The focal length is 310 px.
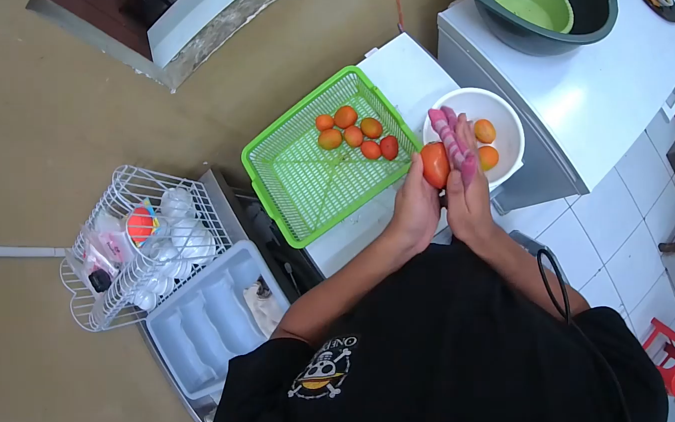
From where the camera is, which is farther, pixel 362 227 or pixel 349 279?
pixel 362 227

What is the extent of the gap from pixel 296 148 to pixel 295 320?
443 mm

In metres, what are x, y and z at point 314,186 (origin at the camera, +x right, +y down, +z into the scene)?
(-0.055, -0.058, 0.721)

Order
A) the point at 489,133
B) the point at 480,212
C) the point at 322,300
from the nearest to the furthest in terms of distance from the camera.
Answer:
1. the point at 480,212
2. the point at 322,300
3. the point at 489,133

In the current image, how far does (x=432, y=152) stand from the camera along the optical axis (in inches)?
14.70

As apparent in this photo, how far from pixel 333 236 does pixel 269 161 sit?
0.24 metres

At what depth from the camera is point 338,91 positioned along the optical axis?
0.67 m

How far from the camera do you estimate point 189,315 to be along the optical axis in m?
0.74

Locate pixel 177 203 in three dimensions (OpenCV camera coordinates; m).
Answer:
(-0.401, -0.014, 0.693)

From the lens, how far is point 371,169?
0.69 metres

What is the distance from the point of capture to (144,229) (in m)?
0.53

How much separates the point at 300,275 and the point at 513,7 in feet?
3.18

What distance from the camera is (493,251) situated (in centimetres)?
36.9

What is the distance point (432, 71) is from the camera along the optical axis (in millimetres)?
638

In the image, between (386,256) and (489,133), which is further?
(489,133)

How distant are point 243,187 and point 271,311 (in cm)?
41.1

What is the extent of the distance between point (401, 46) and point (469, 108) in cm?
24.3

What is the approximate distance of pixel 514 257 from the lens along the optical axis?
36.4 centimetres

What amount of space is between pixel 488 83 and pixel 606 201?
3.607ft

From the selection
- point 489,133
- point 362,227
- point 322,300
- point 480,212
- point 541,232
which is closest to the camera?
point 480,212

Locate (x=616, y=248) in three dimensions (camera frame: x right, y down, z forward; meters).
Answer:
(1.418, 0.221, 1.076)

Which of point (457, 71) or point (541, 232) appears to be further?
point (541, 232)

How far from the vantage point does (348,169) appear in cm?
70.0
